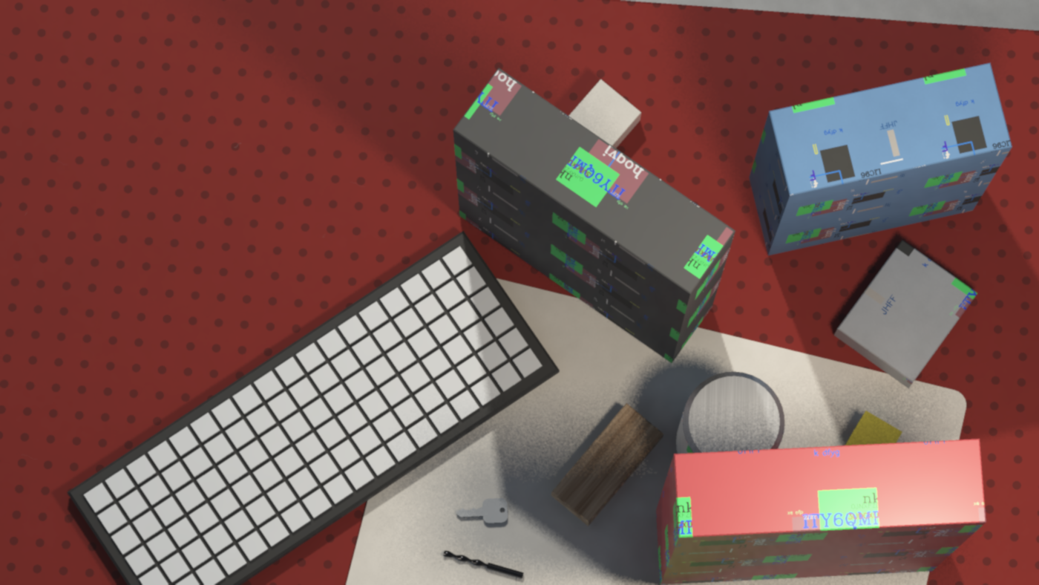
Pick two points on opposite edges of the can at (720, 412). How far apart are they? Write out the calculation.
Real size: about 7.2 cm
Endpoints: (682, 414), (782, 409)
Size in pixels = sqrt((782 - 682)^2 + (414 - 409)^2) = 100 px
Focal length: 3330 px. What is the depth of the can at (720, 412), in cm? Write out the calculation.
Depth = focal length * real size / size in pixels = 3330 * 7.2 / 100 = 239.8 cm
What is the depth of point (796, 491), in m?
2.22
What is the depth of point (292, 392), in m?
2.51
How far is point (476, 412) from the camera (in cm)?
250.9
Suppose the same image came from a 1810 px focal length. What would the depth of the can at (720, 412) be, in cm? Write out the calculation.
Depth = focal length * real size / size in pixels = 1810 * 7.2 / 100 = 130.3 cm
